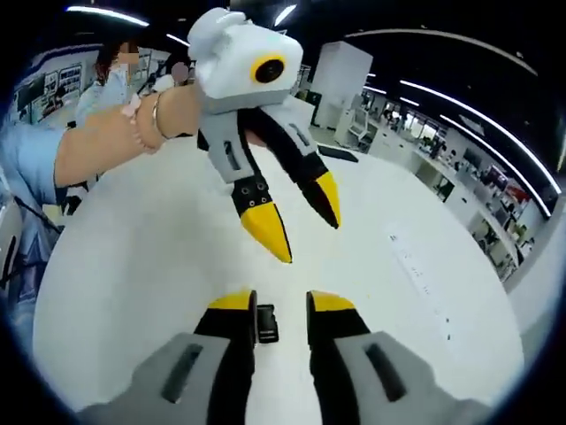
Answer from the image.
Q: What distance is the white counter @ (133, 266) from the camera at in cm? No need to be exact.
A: 16 centimeters from the camera.
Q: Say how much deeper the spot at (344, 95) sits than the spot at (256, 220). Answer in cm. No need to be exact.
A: My estimate is 331 centimeters.
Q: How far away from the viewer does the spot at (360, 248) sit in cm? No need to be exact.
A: The camera is 27 centimeters from the spot at (360, 248).
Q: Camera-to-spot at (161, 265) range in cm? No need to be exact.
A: 18 centimeters or so.
